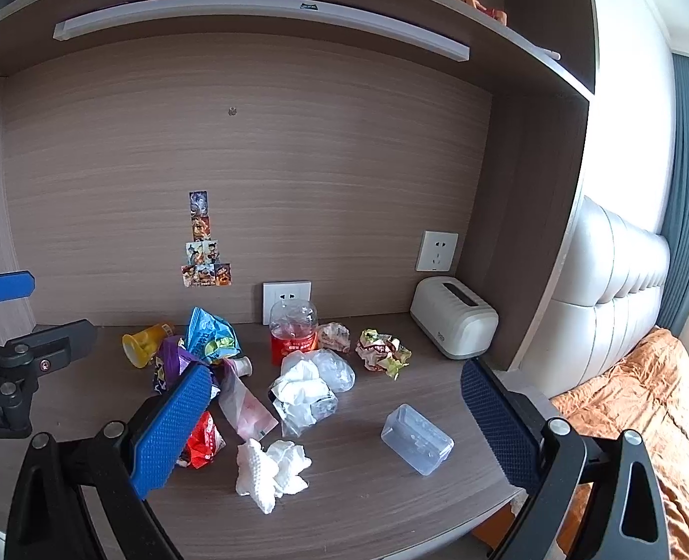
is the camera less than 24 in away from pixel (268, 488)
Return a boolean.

True

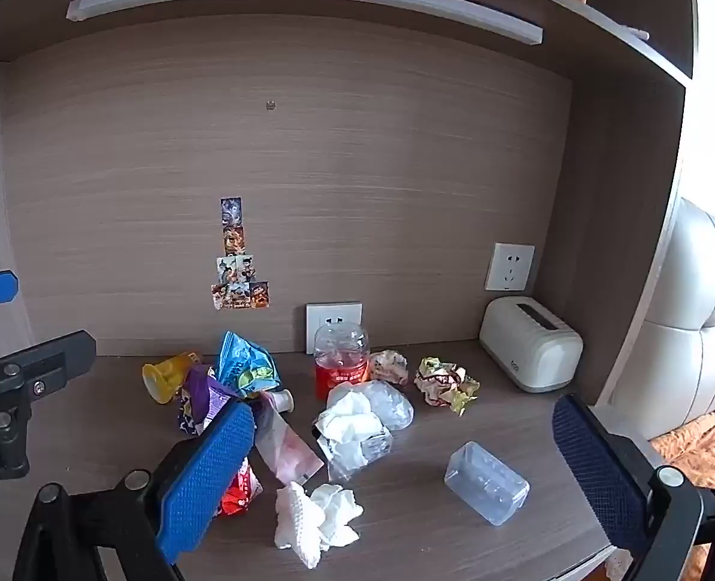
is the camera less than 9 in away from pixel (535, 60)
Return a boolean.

False

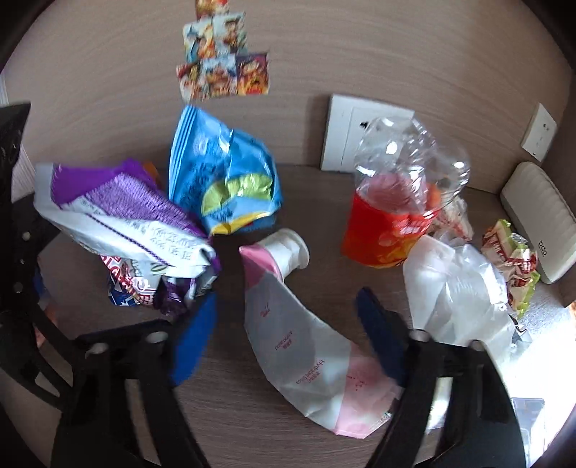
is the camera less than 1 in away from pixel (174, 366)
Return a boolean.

False

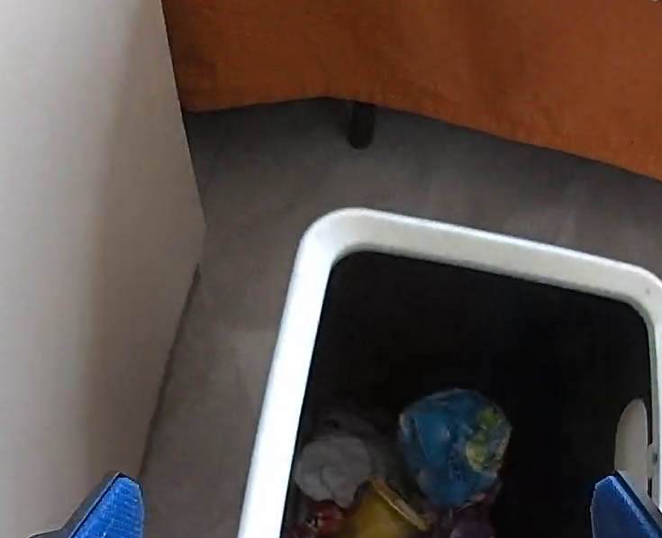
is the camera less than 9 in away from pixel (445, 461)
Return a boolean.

False

